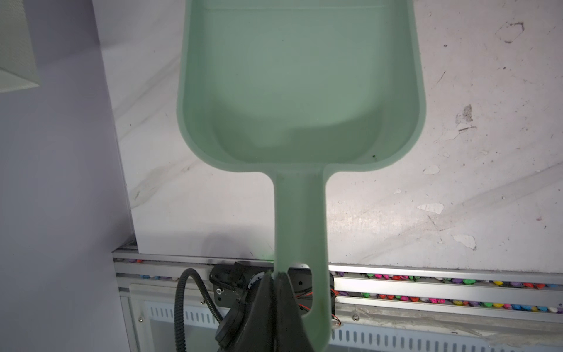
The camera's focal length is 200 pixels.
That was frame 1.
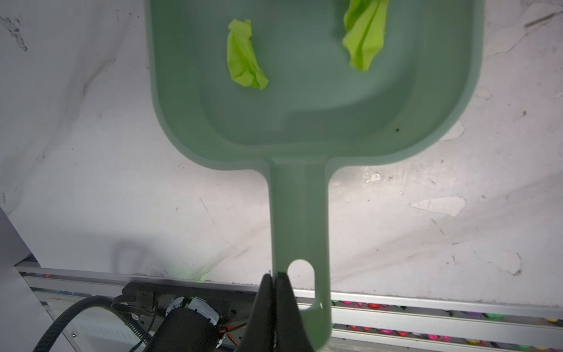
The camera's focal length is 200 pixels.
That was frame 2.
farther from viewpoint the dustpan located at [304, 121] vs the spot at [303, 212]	The dustpan located at [304, 121].
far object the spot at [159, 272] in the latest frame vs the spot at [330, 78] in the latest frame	The spot at [159, 272] in the latest frame.
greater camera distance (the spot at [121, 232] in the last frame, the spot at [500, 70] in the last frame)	The spot at [121, 232] in the last frame.
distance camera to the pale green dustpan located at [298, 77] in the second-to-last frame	134 millimeters.
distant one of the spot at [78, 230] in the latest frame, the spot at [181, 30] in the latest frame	The spot at [78, 230] in the latest frame.
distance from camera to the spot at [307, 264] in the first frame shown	92 millimeters.
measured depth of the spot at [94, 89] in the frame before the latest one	342 millimeters.
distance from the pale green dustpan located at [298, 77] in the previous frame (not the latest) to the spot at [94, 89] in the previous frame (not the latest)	396 millimeters.
